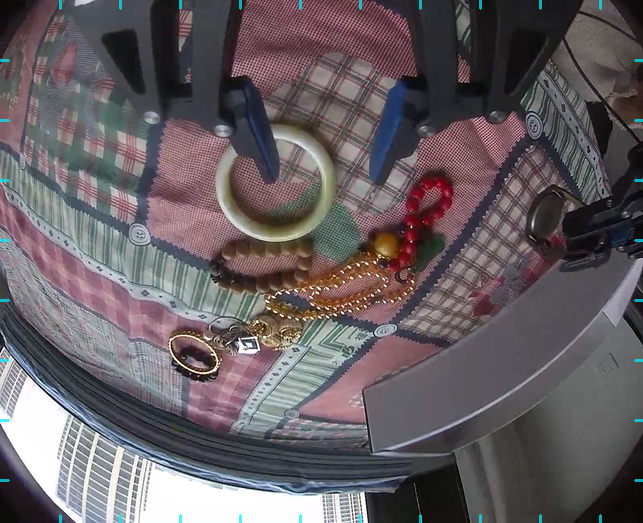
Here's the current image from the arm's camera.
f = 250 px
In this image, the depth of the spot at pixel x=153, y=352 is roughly 24.8cm.
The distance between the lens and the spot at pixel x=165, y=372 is 27.1cm.
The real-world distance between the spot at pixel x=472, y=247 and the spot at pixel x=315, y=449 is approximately 55.8cm.
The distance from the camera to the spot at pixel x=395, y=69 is 12.0cm.
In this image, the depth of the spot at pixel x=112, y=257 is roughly 17.3cm.
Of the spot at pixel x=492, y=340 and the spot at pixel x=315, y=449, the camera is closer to the spot at pixel x=492, y=340.
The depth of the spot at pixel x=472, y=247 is 19.1cm.
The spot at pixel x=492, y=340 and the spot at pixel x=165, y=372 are 44.0cm apart.
